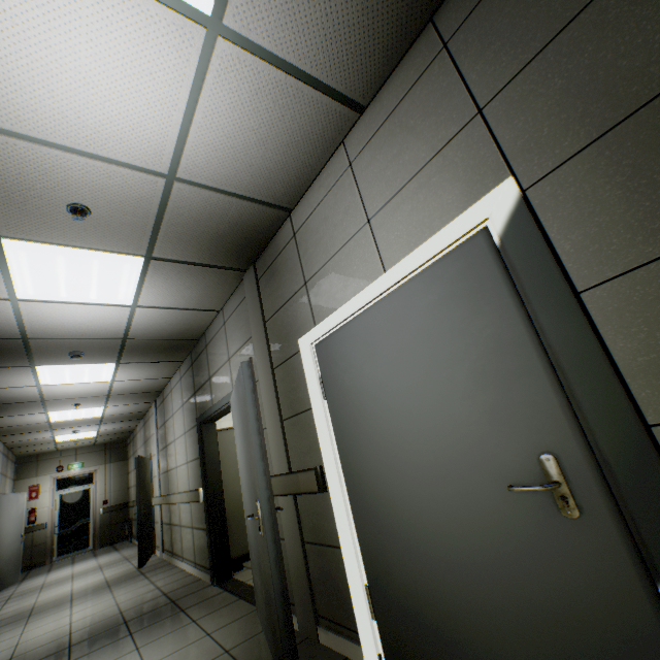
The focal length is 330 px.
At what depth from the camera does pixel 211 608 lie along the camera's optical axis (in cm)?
355

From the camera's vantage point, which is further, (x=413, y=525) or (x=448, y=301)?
(x=413, y=525)

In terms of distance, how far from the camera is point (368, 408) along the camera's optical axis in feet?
6.88

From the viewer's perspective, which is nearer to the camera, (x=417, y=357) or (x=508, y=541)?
(x=508, y=541)

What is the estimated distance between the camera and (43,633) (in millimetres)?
4055

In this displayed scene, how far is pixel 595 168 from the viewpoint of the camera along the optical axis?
120 centimetres

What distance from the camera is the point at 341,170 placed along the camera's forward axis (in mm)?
2385

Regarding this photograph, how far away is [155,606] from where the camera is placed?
4039 mm

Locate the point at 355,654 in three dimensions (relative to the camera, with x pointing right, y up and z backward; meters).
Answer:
(0.16, -2.10, -2.13)

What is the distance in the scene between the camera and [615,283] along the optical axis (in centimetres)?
115

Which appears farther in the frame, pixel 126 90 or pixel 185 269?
pixel 185 269

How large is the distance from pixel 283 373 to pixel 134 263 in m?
1.73

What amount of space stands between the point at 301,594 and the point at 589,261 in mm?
3000

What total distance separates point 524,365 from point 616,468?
44 cm

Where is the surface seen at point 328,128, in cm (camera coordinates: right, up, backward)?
(-1, 137, -224)

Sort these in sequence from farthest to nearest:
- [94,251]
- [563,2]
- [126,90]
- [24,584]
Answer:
[24,584] > [94,251] > [126,90] > [563,2]

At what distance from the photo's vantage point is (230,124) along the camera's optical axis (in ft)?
6.76

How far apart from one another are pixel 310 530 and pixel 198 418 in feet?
9.97

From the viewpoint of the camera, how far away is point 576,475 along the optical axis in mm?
1216

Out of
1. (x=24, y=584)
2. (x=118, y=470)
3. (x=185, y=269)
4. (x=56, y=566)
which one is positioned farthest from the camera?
(x=118, y=470)

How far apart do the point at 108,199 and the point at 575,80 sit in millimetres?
2758

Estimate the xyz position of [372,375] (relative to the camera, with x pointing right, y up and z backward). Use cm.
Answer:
(27, -29, -207)

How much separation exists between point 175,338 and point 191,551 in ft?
11.2
